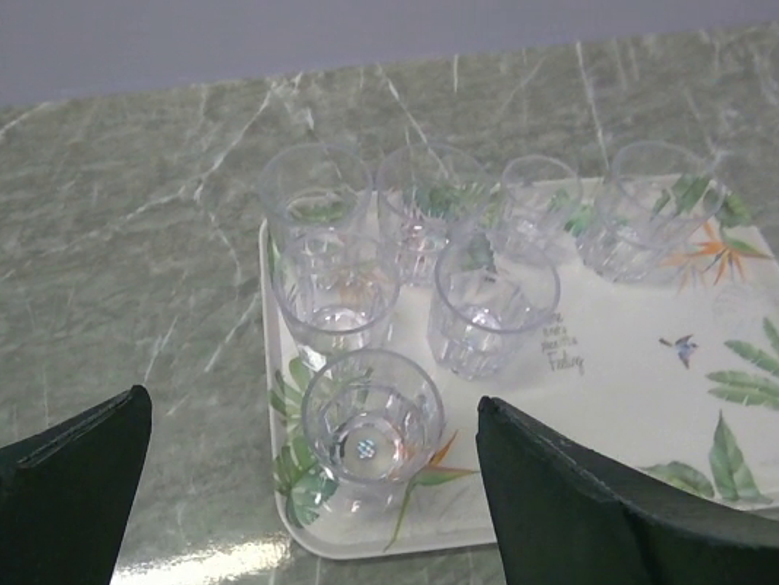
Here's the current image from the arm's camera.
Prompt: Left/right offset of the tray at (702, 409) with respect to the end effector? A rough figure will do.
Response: Right by 11 inches

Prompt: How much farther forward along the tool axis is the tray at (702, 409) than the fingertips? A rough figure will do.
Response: ~6 inches

